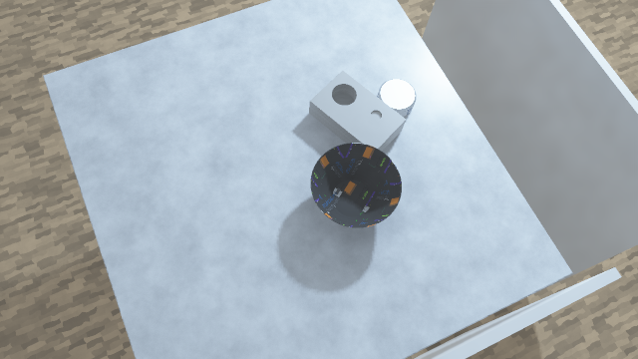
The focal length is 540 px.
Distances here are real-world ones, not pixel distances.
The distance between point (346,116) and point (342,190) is 0.16 metres.
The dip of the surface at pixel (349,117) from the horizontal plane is 0 degrees.
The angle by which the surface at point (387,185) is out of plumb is 33 degrees.
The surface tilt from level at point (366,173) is 53 degrees.
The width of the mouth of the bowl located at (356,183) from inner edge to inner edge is 0.18 metres.
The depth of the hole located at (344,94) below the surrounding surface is 0.04 metres.
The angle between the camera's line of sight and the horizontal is 67 degrees.
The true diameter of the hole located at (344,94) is 0.05 metres.
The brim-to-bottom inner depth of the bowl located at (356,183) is 0.08 metres.
